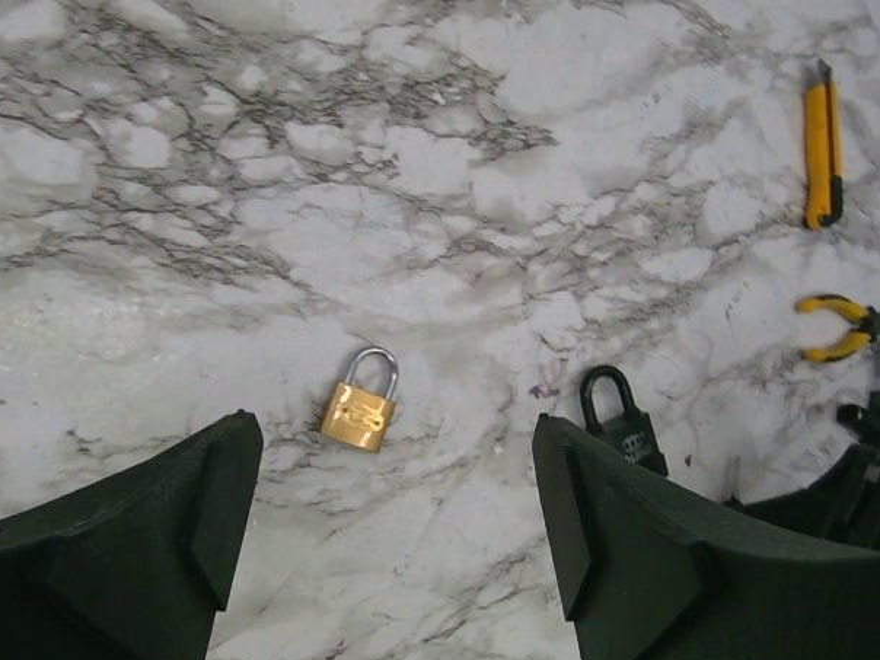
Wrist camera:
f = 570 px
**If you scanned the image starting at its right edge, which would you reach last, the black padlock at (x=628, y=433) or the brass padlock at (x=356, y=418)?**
the brass padlock

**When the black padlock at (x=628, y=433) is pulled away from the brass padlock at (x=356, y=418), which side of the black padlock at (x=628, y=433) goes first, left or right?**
right

